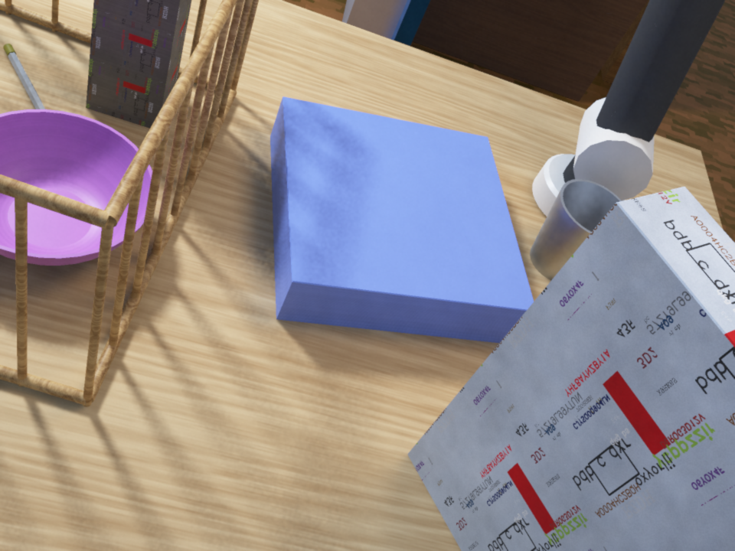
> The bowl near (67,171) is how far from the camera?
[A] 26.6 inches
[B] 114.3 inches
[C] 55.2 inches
[A]
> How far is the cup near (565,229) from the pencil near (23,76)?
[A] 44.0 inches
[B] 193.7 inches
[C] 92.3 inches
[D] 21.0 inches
[D]
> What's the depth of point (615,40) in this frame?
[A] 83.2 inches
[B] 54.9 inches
[A]
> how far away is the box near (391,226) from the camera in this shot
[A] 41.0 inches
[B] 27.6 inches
[B]
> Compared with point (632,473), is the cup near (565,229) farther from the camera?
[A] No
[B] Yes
[B]
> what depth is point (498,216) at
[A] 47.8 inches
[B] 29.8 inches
[B]
